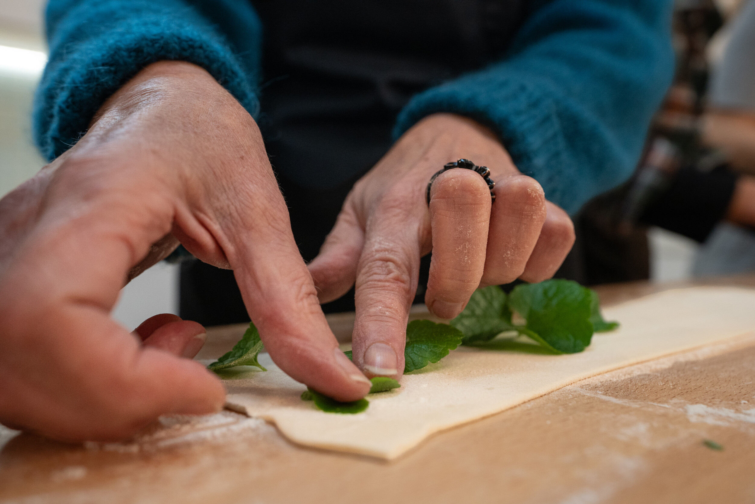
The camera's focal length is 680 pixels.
Input: What distance is the dark silver ring at (467, 167) from the camera at? Round it. Reply in plain English.
Output: Close to 23 cm.
Input: What would you say the width of the dark silver ring at (467, 167) is? Round it. Reply in plain English.
Output: 2 cm wide.
Input: Wider than 5 cm? I mean the green herb leaf at (555, 313). Answer yes or no.
Output: No.
